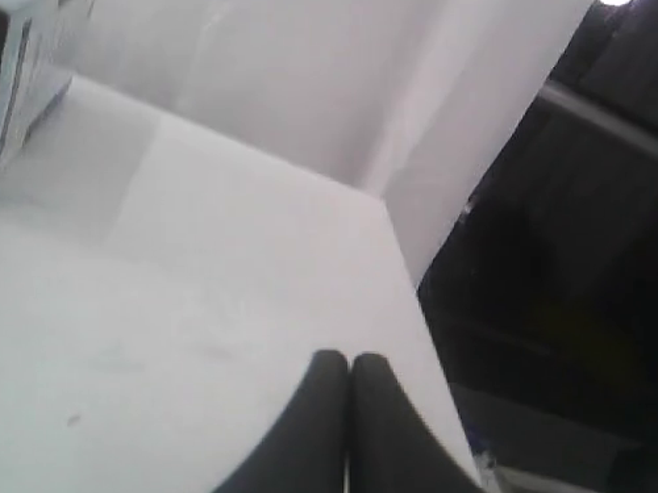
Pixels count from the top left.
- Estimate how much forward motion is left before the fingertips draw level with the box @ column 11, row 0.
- Something like 32.5 cm.
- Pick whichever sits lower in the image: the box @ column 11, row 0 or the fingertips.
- The fingertips are lower in the image.
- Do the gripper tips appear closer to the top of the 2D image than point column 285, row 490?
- Yes.
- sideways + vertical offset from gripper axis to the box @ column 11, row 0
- Move 20.3 cm to the left and 6.5 cm up.
